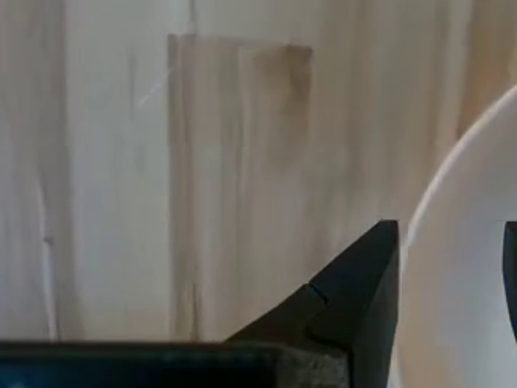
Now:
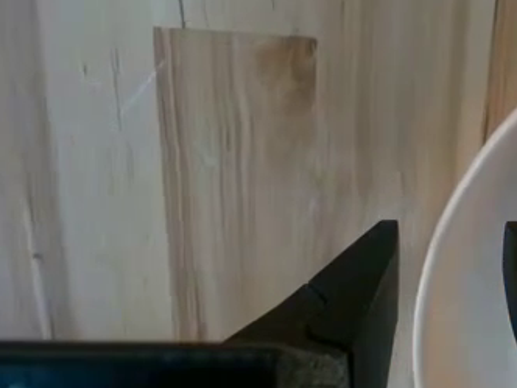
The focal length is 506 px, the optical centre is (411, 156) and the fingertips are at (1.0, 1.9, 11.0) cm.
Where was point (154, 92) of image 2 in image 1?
[166, 94]
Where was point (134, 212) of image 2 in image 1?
[141, 205]
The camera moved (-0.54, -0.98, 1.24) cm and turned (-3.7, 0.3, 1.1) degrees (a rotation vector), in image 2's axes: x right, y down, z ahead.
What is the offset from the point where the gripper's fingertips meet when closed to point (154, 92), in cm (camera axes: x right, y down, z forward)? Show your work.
Match in image 1: (166, 94)
Lens distortion: small
Corrected for the turn = (166, 94) rotated by (3.7, -0.3, -1.1) degrees = (159, 65)
Disparity in y = 65 - 92 = -27 px
Pixels from centre = 65 - 156 = -91 px
Depth = (focal length * move down - pixels from centre * move ahead) / disparity = (506 * (-0.98) - (-91) * 1.24) / (-27) = (-495.88 - (-112.84)) / (-27) = -383.04 / (-27) = 14.2 cm
Right of the camera = (x - centre x) * depth / focal length = (154 - 411) * 14.2 / 506 = -7.2 cm
Down from the camera = (y - centre y) * depth / focal length = (92 - 156) * 14.2 / 506 = -1.8 cm
Offset = (right, down, depth) - fingertips = (-7.2, -1.8, 14.2) - (1.0, 1.9, 11.0) = (-8.2, -3.7, 3.2) cm
Is that point where the fingertips would close? no
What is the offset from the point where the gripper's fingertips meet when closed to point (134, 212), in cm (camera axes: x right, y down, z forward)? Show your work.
Match in image 1: (141, 205)
Lens distortion: small
Corrected for the turn = (141, 205) rotated by (3.7, -0.3, -1.1) degrees = (139, 177)
Disparity in y = 177 - 212 = -35 px
Pixels from centre = 177 - 156 = 21 px
Depth = (focal length * move down - pixels from centre * move ahead) / disparity = (506 * (-0.98) - 21 * 1.24) / (-35) = (-495.88 - 26.04) / (-35) = -521.92 / (-35) = 14.9 cm
Right of the camera = (x - centre x) * depth / focal length = (134 - 411) * 14.9 / 506 = -8.2 cm
Down from the camera = (y - centre y) * depth / focal length = (212 - 156) * 14.9 / 506 = 1.6 cm
Offset = (right, down, depth) - fingertips = (-8.2, 1.6, 14.9) - (1.0, 1.9, 11.0) = (-9.2, -0.3, 3.9) cm
Is that point where the fingertips would close? no
